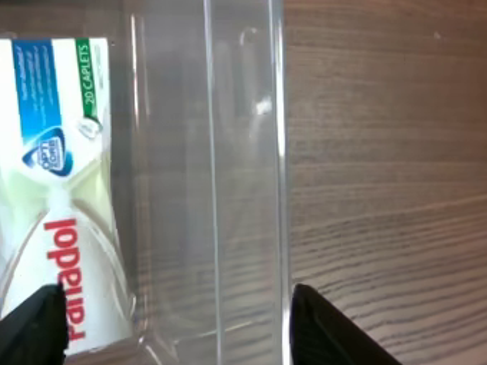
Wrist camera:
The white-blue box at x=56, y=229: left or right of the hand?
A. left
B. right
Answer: A.
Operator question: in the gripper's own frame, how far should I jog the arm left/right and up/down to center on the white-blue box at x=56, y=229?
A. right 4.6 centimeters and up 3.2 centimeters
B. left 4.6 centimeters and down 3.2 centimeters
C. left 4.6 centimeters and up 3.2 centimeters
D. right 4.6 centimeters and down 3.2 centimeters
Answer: B.
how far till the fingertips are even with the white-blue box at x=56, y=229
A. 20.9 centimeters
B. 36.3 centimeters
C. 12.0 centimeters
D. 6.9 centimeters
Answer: D.
